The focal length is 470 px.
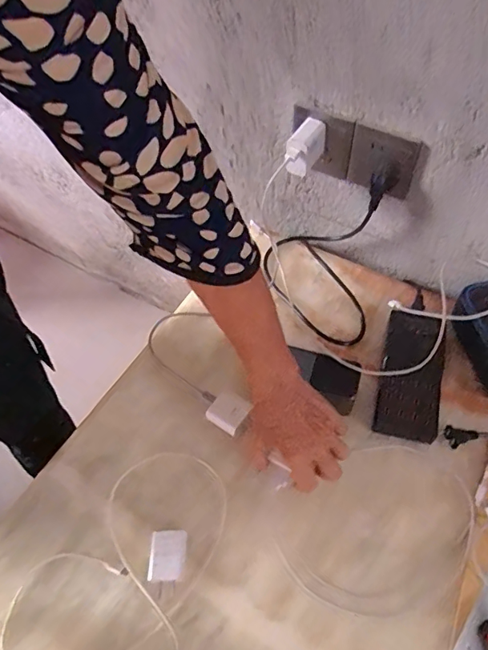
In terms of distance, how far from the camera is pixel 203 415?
0.569 meters

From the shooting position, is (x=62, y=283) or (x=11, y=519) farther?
(x=62, y=283)

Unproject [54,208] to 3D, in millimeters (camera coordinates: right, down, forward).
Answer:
(-449, -275, 1193)

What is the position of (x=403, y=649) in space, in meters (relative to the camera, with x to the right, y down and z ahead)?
(0.151, 0.309, 0.422)

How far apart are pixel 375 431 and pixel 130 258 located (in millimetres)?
841

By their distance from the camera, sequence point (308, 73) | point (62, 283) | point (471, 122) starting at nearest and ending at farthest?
point (471, 122) → point (308, 73) → point (62, 283)

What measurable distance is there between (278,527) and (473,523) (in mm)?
209

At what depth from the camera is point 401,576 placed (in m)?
0.462

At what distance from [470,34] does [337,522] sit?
0.519m

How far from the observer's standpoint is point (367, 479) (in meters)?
0.522

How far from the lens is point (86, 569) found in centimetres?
48.8

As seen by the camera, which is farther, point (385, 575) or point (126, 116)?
point (385, 575)

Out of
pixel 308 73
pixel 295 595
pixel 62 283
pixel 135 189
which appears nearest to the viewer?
pixel 135 189

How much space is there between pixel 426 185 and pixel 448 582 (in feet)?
1.520

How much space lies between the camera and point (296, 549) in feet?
1.585

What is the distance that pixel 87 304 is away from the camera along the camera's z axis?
1370 mm

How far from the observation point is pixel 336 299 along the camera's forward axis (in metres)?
0.672

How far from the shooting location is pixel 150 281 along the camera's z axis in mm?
1237

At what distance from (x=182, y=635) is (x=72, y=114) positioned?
448 mm

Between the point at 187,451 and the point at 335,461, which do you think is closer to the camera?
the point at 335,461

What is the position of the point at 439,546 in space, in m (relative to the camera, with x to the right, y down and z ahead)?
(0.207, 0.236, 0.474)

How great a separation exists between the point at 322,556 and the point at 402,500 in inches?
4.28

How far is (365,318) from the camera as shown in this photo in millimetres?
647
